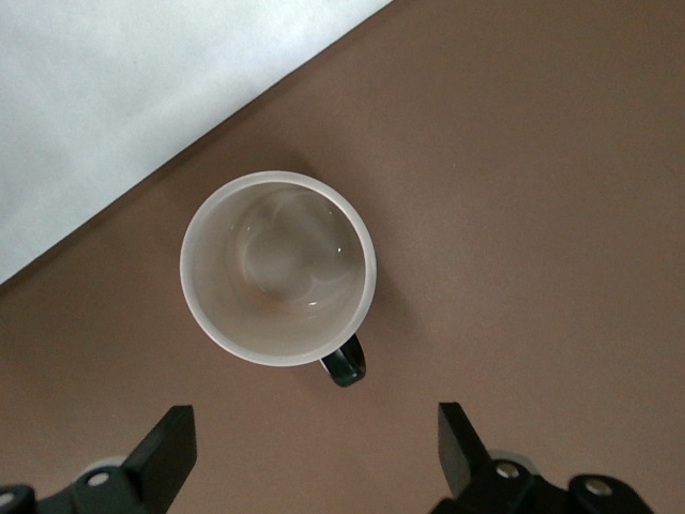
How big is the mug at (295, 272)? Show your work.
Actual span ≈ 9.7 cm
Edges: (182, 243), (373, 293)
Span in the image = √((373 - 182)² + (293 - 243)²) = 197 px
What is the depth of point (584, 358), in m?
0.287
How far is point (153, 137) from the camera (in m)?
0.273
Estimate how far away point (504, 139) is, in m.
0.270
